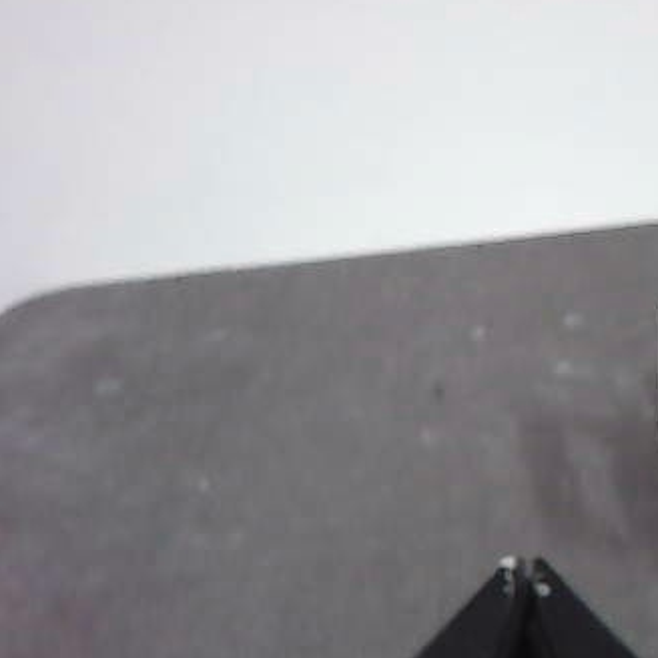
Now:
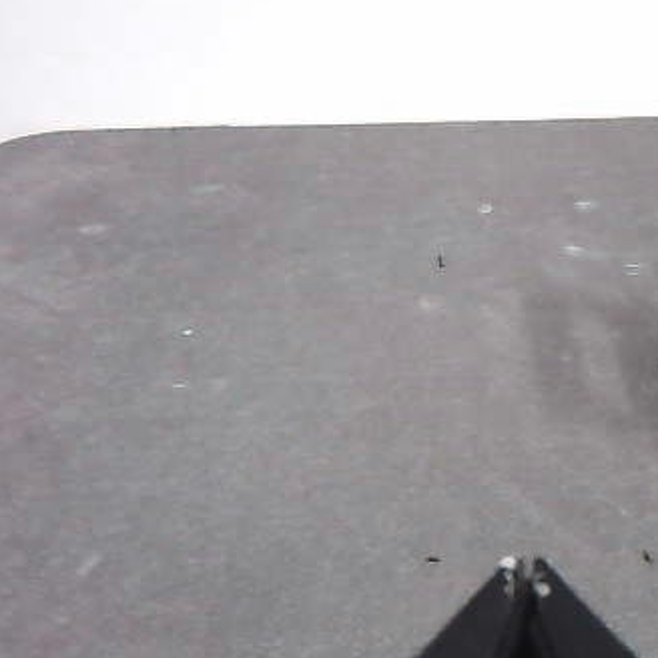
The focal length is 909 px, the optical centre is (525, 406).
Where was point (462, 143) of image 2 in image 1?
[452, 267]
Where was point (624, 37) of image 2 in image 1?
[598, 155]
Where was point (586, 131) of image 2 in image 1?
[569, 245]
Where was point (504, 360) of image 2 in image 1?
[505, 488]
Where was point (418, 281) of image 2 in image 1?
[419, 414]
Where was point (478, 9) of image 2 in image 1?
[458, 142]
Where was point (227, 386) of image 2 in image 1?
[244, 537]
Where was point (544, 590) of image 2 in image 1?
on the gripper
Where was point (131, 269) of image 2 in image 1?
[147, 424]
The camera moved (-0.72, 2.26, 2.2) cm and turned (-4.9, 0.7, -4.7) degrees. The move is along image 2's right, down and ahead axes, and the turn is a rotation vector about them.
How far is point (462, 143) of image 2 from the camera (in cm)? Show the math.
Match in image 1: (452, 267)
Lens distortion: small
With the camera's turn undone = (452, 267) rotated by (4.9, -0.7, 4.7) degrees = (455, 180)
Disparity in y = 180 − 143 = 37 px
Pixels from centre = 180 − 406 = -226 px
Depth = (focal length × move down − pixels from centre × move ahead) ÷ disparity = (909 × 2.26 − (-226) × 2.2) ÷ 37 = (2054.34 − (-497.2)) ÷ 37 = 2551.54 ÷ 37 = 69.0 cm
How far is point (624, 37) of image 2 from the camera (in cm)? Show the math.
Match in image 1: (598, 155)
Lens distortion: small
With the camera's turn undone = (598, 155) rotated by (4.9, -0.7, 4.7) degrees = (613, 76)
Disparity in y = 76 − 37 = 39 px
Pixels from centre = 76 − 406 = -330 px
Depth = (focal length × move down − pixels from centre × move ahead) ÷ disparity = (909 × 2.26 − (-330) × 2.2) ÷ 39 = (2054.34 − (-726)) ÷ 39 = 2780.34 ÷ 39 = 71.3 cm
